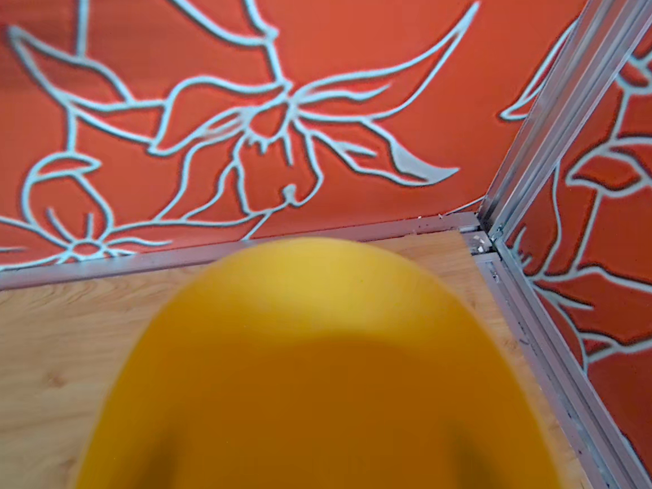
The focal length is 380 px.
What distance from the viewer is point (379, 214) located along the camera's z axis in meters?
0.45

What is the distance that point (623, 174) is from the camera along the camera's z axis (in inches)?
12.86

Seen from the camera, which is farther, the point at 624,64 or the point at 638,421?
the point at 638,421

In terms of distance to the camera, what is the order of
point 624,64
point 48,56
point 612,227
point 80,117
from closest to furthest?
point 48,56
point 80,117
point 624,64
point 612,227

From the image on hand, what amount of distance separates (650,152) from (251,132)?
1.069 feet

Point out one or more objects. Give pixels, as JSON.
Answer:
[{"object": "upright yellow goblet", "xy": [316, 395]}]

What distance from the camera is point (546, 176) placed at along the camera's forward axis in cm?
40.6

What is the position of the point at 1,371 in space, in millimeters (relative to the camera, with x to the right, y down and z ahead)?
(-264, 96, 307)

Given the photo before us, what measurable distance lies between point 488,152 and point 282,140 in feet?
0.75

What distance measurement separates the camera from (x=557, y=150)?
0.38 meters

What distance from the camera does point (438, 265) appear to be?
1.332 ft

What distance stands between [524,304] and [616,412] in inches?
4.60

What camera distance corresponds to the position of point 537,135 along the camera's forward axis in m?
0.38

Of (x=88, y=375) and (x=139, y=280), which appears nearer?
(x=88, y=375)

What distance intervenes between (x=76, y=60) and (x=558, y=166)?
1.436 ft

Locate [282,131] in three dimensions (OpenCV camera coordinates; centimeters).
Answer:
(-3.9, -9.5, 33.6)

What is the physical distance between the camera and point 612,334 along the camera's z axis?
35.8 centimetres

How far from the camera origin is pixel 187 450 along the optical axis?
0.343 feet
